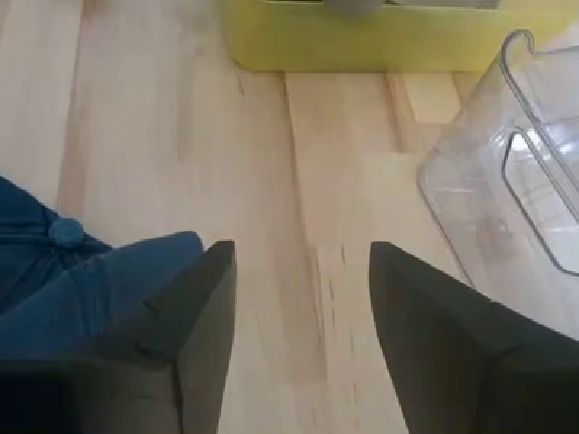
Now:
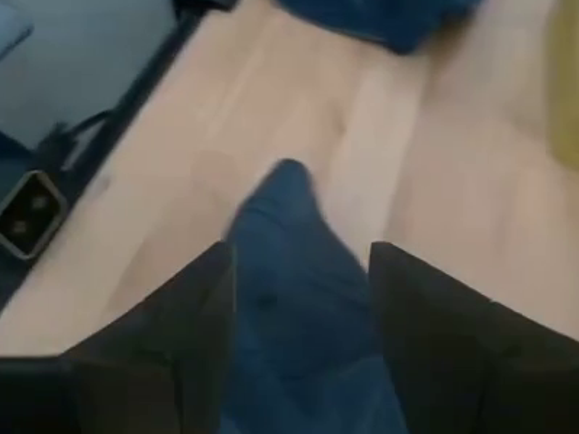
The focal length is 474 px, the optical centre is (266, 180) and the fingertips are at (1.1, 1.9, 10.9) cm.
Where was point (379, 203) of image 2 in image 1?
[51, 134]
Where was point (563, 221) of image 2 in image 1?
[241, 119]
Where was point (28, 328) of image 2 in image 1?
out of view
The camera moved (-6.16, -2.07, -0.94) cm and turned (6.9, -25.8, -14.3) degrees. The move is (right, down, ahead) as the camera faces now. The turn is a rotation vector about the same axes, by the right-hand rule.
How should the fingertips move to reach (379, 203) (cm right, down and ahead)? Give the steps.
In image 1: (51, 134)
Lens distortion: small
Without the rotation = (51, 134) rotated by (-6.9, 25.8, 14.3) degrees = (286, 172)
Disparity in x = 286 − 379 = -93 px
Pixels from centre = 286 − 266 = 20 px
Depth = (focal length × move right − pixels from centre × move ahead) ÷ disparity = (474 × (-6.16) − 20 × (-0.94)) ÷ (-93) = (-2919.84 − (-18.8)) ÷ (-93) = -2901.04 ÷ (-93) = 31.2 cm
Right of the camera = (x − centre x) × depth ÷ focal length = (379 − 266) × 31.2 ÷ 474 = 7.4 cm
Down from the camera = (y − centre y) × depth ÷ focal length = (203 − 180) × 31.2 ÷ 474 = 1.5 cm
From the fingertips = (right, down, depth) − fingertips = (7.4, 1.5, 31.2) − (1.1, 1.9, 10.9) = (6.3, -0.4, 20.3) cm
Between the fingers? no
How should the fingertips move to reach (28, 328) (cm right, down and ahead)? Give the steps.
In image 1: out of view, so can't triangulate
Depth ≈ 26.7 cm
Right of the camera = (x − centre x) × depth ÷ focal length = (28 − 266) × 26.7 ÷ 474 = -13.4 cm
Down from the camera = (y − centre y) × depth ÷ focal length = (328 − 180) × 26.7 ÷ 474 = 8.3 cm
From the fingertips = (right, down, depth) − fingertips = (-13.4, 8.3, 26.7) − (1.1, 1.9, 10.9) = (-14.5, 6.4, 15.8) cm
Between the fingers? no
